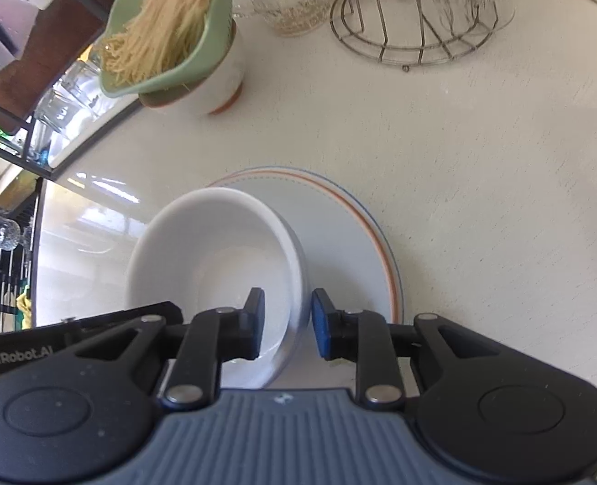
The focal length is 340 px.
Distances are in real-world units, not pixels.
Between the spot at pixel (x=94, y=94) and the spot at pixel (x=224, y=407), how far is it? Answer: Roughly 50.5 cm.
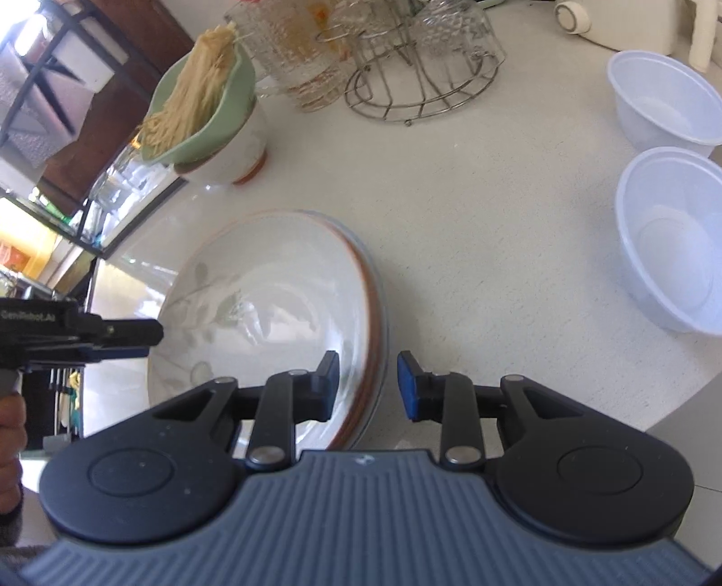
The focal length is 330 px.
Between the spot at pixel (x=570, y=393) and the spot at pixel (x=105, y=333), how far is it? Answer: Roughly 26.8 cm.
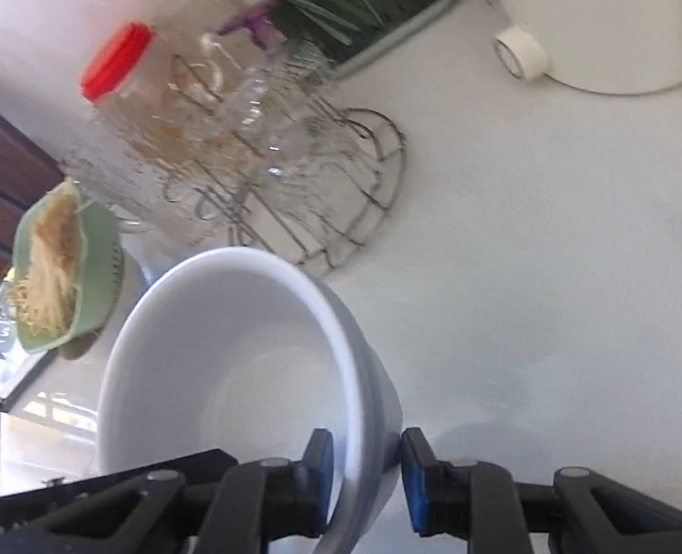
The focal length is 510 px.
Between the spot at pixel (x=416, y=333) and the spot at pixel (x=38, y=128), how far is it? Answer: Roughly 48.5 cm.
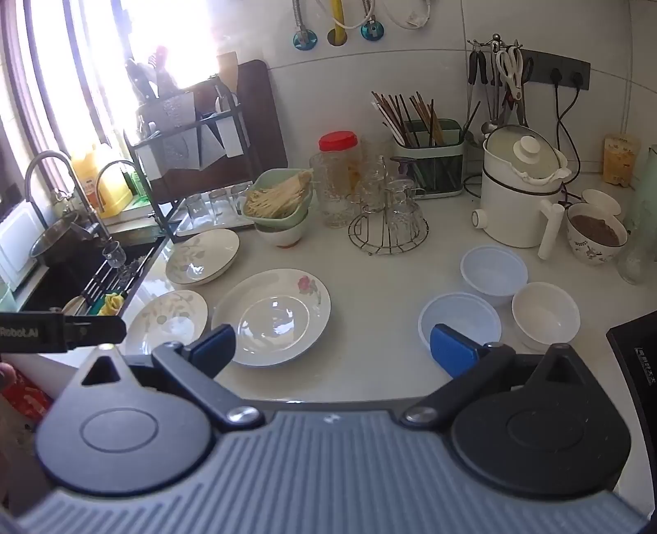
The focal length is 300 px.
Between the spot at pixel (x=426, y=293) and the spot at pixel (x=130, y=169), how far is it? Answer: Roughly 96.7 cm.
